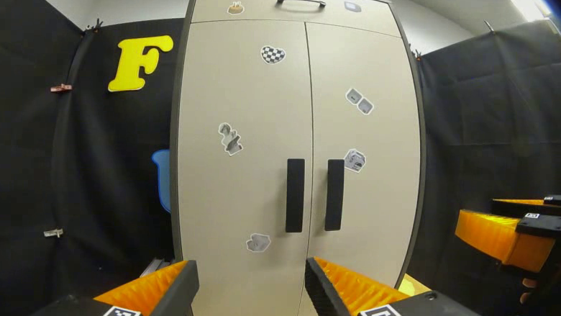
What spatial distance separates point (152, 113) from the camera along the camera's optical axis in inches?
34.63

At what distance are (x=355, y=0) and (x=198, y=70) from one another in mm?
454

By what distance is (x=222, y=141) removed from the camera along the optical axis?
0.40 m

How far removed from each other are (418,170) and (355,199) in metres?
0.17

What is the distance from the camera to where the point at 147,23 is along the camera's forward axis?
2.945 feet

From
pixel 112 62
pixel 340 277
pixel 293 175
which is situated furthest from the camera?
pixel 112 62

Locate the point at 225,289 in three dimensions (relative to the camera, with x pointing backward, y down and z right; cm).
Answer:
(-40.1, 31.6, -10.5)

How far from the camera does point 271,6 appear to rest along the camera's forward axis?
1.378 feet

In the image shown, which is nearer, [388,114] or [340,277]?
[340,277]

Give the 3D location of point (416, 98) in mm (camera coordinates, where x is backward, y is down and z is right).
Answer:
(-440, -146, 310)

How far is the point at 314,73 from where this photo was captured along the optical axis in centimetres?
41.3

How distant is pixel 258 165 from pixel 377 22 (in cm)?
48.4

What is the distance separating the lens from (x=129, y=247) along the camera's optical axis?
801 mm

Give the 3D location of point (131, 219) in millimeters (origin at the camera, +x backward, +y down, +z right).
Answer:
(-816, 310, -636)

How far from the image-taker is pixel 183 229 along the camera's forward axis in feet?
1.30

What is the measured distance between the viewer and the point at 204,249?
39.7 cm

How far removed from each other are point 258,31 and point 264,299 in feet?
2.10

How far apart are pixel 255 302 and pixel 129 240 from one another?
29.10 inches

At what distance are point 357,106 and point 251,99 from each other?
20.4 centimetres

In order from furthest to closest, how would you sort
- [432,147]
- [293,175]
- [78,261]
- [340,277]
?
[432,147] > [78,261] > [293,175] > [340,277]

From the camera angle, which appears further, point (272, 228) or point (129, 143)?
point (129, 143)

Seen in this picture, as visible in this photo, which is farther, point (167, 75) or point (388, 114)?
point (167, 75)

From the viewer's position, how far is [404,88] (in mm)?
443
